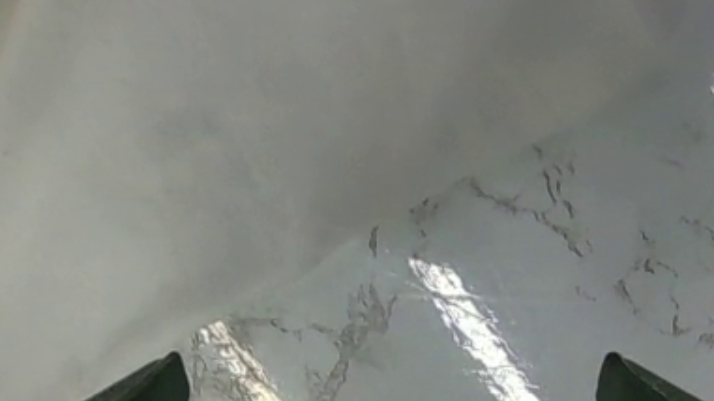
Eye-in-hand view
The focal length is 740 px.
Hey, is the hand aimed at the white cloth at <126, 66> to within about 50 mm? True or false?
False
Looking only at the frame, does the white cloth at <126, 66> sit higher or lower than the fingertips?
In the frame, the white cloth at <126, 66> appears higher than the fingertips.
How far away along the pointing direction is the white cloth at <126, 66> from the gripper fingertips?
Something like 9.0 cm.
